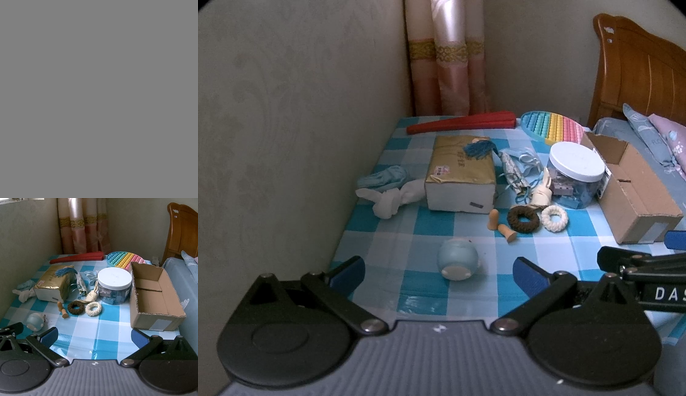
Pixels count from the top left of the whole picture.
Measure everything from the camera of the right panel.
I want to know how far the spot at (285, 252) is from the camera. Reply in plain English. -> The z-distance from the camera to the spot at (285, 252) is 19.3 cm.
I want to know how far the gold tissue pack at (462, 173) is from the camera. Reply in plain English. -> The z-distance from the camera to the gold tissue pack at (462, 173) is 30.5 cm.
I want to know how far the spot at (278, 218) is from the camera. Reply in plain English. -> The z-distance from the camera to the spot at (278, 218) is 18.7 cm.
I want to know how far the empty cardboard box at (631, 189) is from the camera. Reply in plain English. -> The z-distance from the camera to the empty cardboard box at (631, 189) is 34.8 cm.
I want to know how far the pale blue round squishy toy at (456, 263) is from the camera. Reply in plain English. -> The z-distance from the camera to the pale blue round squishy toy at (456, 263) is 23.2 cm.
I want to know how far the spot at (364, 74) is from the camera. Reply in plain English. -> The z-distance from the camera to the spot at (364, 74) is 35.4 cm.
